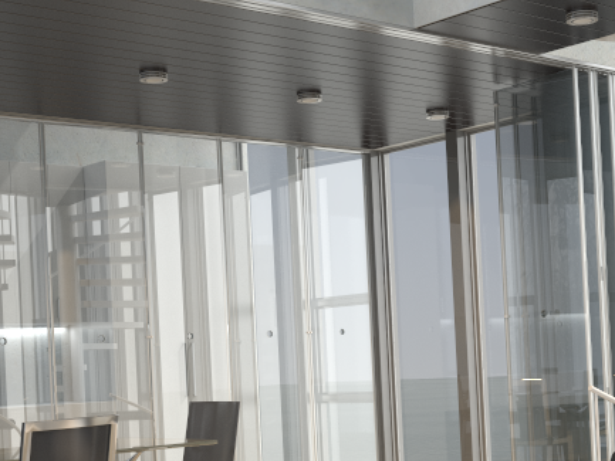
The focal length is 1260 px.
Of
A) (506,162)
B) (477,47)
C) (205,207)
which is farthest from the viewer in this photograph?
(205,207)

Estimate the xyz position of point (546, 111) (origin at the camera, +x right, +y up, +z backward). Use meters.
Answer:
(1.36, 0.67, -7.17)

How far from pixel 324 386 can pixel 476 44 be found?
3443mm

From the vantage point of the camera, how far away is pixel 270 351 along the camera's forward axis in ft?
29.1

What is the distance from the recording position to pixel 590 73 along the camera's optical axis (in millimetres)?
7088

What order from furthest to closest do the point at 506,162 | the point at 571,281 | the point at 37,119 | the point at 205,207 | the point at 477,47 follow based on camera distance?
1. the point at 205,207
2. the point at 37,119
3. the point at 506,162
4. the point at 571,281
5. the point at 477,47

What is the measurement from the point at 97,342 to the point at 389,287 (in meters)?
2.52

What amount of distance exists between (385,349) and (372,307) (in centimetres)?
34

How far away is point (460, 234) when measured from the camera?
8.87 m

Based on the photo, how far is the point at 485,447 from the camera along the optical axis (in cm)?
876

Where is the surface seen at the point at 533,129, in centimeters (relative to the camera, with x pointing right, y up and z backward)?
(130, 58, -725)

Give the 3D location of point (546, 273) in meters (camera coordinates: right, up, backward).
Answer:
(1.36, -0.24, -7.13)

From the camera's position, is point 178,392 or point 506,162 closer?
point 506,162

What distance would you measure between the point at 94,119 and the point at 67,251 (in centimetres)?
85

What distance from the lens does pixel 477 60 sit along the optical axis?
22.5ft

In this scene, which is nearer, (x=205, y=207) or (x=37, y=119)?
(x=37, y=119)

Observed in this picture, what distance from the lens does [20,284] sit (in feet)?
25.4

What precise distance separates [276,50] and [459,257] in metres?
2.89

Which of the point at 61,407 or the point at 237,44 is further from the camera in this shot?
the point at 61,407

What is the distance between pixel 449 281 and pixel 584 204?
7.08 ft

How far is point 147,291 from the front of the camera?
825 cm

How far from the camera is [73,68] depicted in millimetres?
6729

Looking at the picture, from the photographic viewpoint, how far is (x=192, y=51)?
6.46 metres
